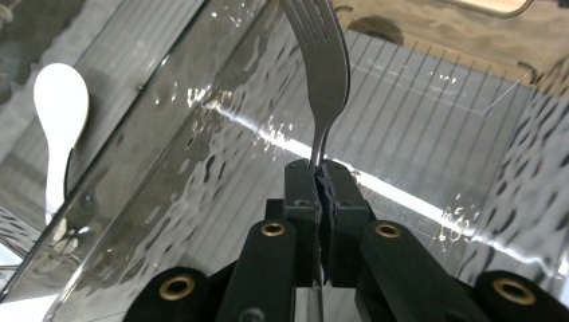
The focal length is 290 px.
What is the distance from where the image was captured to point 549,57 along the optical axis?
178 mm

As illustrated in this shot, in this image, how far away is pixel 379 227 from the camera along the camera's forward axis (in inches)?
2.75

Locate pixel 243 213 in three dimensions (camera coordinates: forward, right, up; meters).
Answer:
(0.190, -0.026, -0.035)

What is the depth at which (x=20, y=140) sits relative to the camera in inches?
9.31

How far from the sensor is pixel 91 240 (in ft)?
0.482

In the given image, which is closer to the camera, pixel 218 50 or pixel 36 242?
pixel 36 242

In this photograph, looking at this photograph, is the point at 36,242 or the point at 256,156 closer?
the point at 36,242

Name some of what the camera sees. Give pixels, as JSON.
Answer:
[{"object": "fork", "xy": [326, 74]}]

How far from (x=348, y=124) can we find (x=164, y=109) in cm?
11.6

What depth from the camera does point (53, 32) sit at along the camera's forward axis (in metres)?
0.253

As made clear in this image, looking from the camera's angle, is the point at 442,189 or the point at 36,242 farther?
the point at 442,189

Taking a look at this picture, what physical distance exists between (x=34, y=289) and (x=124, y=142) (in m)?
0.073

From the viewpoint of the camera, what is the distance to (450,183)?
177 millimetres

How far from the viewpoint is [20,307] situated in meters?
0.124

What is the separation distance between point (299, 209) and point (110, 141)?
105mm

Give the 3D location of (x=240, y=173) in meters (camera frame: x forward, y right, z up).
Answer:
(0.199, -0.029, -0.009)

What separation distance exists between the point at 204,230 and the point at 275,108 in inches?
3.81

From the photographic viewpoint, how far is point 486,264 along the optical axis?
141 millimetres
